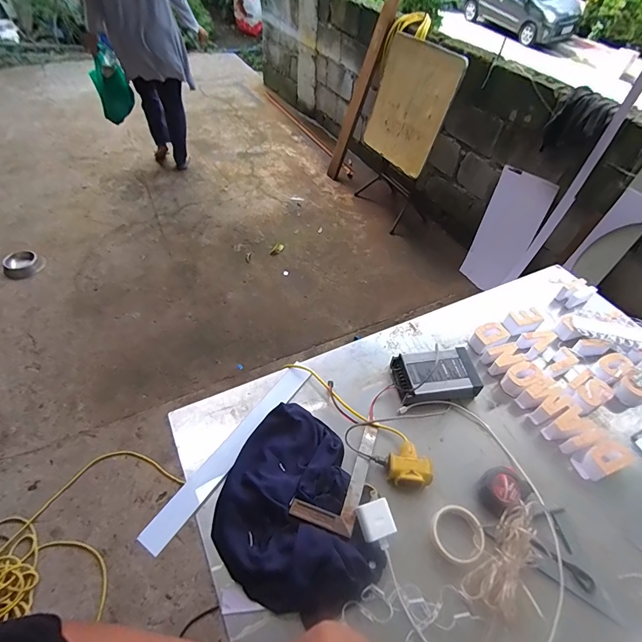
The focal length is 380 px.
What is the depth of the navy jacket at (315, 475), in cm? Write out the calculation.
Edges: (265, 417), (339, 612)
Physical size ≈ 37.3 cm
Apparent size = √((339 - 265)² + (612 - 417)²) = 209 px
Distance = focal length · physical size / apparent size = 380 · 37.3 / 209 = 67.8 cm
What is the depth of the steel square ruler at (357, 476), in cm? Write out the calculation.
Edges: (366, 425), (338, 535)
Physical size ≈ 21.7 cm
Apparent size = √((366 - 338)² + (535 - 425)²) = 114 px
Distance = focal length · physical size / apparent size = 380 · 21.7 / 114 = 72.3 cm
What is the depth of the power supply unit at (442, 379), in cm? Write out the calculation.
Edges: (393, 383), (477, 373)
Physical size ≈ 19.1 cm
Apparent size = √((477 - 393)² + (383 - 373)²) = 85 px
Distance = focal length · physical size / apparent size = 380 · 19.1 / 85 = 85.4 cm
